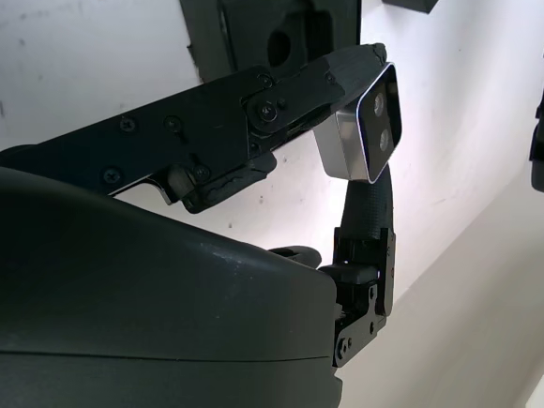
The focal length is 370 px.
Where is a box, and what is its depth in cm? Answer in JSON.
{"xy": [273, 23], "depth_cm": 17.0}
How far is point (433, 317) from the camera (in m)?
0.873
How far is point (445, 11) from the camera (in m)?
0.333
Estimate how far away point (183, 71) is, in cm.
19.4
